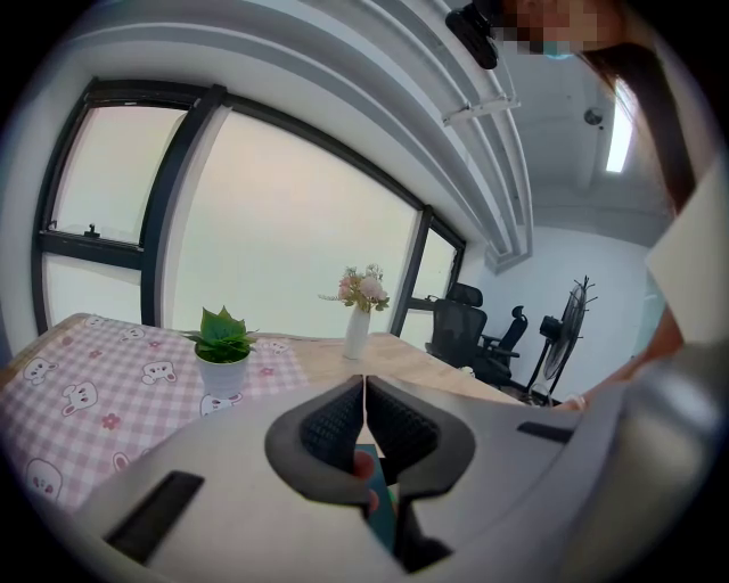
How far off is point <488, 273> from whoever took this picture, in m? -> around 2.34 m
What's the z-distance of point <517, 243> from the camera, in m? -> around 1.87 m
Estimate how far from the lens point <244, 243> is. Use m. -> around 0.77 m
Length of the straight line joining point <375, 238> and point <403, 321>, in m? -> around 0.78 m
What's the z-distance of point <403, 321> from the camera, in m? -> around 1.54 m
Find the depth of point <375, 238>. Use m. -> around 1.26 m
What's the distance from my viewpoint to point <365, 371>, in m? -> around 0.53 m
